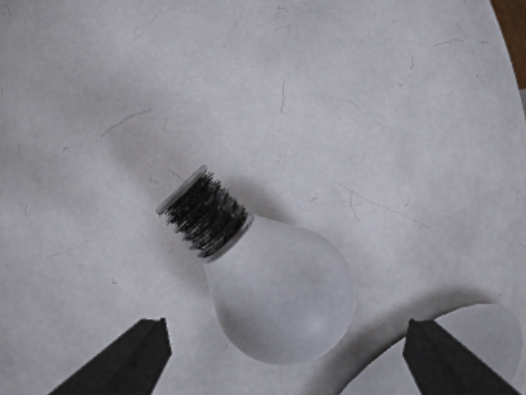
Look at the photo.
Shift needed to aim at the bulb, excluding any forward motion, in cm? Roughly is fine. Left: 1 cm, up: 1 cm.
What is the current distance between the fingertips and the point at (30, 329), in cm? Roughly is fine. Approximately 16 cm.
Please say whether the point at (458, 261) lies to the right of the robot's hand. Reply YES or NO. YES.
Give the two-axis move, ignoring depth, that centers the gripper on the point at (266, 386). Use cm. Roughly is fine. Left: 1 cm, down: 8 cm.
